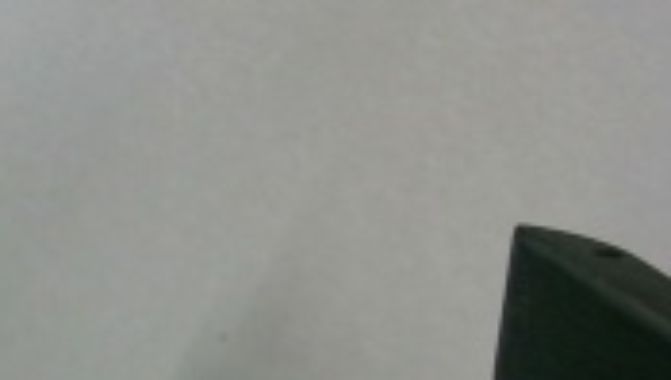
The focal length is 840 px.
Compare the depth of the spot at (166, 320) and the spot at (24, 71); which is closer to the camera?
the spot at (166, 320)
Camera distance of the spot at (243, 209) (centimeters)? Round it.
18 centimetres
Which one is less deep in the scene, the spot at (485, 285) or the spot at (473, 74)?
the spot at (485, 285)
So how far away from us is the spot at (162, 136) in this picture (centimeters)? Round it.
19 centimetres
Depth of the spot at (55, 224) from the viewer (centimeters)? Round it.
17 centimetres
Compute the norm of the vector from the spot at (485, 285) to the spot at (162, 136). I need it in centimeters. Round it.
8 centimetres
